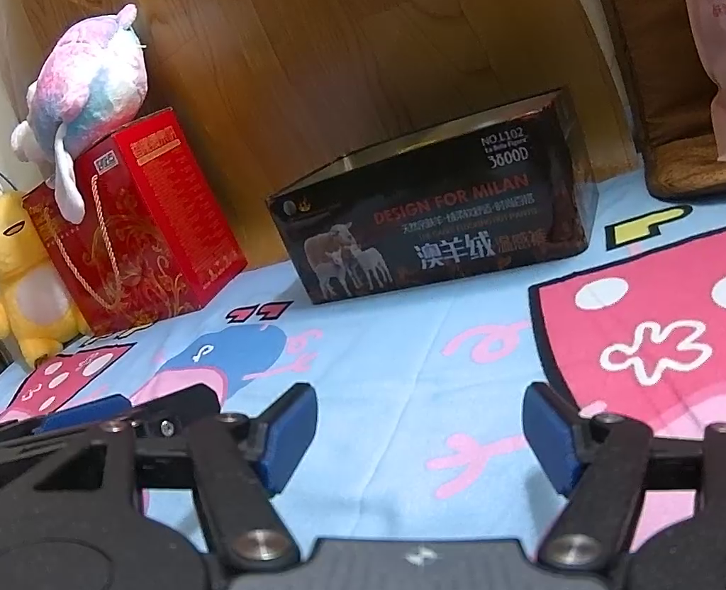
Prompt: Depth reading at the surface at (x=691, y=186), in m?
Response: Somewhere near 0.279 m.

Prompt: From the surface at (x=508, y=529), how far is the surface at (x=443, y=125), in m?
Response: Roughly 0.344 m in a straight line.

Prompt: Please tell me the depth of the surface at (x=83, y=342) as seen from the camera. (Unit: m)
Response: That's 0.610 m.

